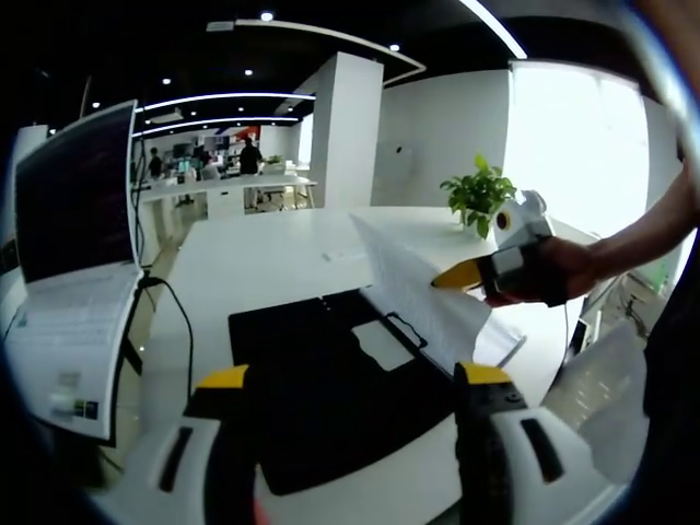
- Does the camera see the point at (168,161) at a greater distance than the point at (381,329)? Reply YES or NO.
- YES
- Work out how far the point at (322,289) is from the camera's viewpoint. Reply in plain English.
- The camera is separated from the point at (322,289) by 1.6 ft.
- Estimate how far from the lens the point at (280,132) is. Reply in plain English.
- The camera is separated from the point at (280,132) by 20.2 ft.
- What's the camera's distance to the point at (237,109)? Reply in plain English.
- Relative to the camera, the point at (237,109) sits at a depth of 16.1 ft.
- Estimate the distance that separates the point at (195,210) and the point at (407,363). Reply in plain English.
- The segment joining the point at (195,210) and the point at (407,363) has a length of 17.3 ft.
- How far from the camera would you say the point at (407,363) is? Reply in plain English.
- Along the camera's viewing axis, the point at (407,363) is 1.0 ft out.
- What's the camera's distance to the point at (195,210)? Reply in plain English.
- Measured from the camera, the point at (195,210) is 13.3 ft away.
